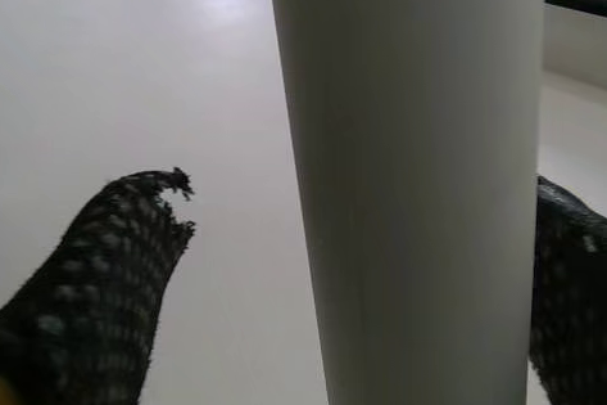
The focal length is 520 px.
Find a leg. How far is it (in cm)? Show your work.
Position in the image: (406, 152)
Edges: (295, 164), (537, 164)
Span in the image = 537 - 295 = 242 px
True span ≈ 3.3 cm
Depth = focal length · true span / span in the image = 520 · 3.3 / 242 = 7.1 cm
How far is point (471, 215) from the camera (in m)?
0.067
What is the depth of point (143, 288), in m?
0.074
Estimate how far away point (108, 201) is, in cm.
8.1
